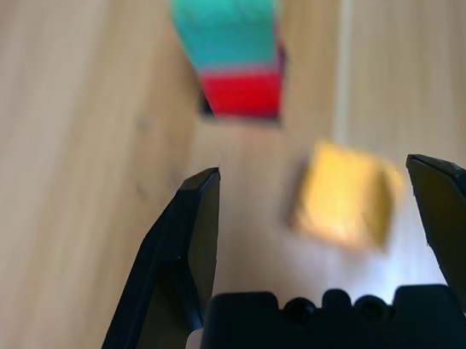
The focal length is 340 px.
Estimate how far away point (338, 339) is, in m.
0.056
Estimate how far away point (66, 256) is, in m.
0.187
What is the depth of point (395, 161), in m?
0.199
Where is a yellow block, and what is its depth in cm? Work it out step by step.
Pixel: (350, 188)
Edge pixels: (303, 185), (392, 211)
Span in the image = √((392 - 303)² + (211 - 185)²) = 93 px
Physical span ≈ 4.2 cm
Depth = focal length × physical span / span in the image = 340 × 4.2 / 93 = 15.4 cm
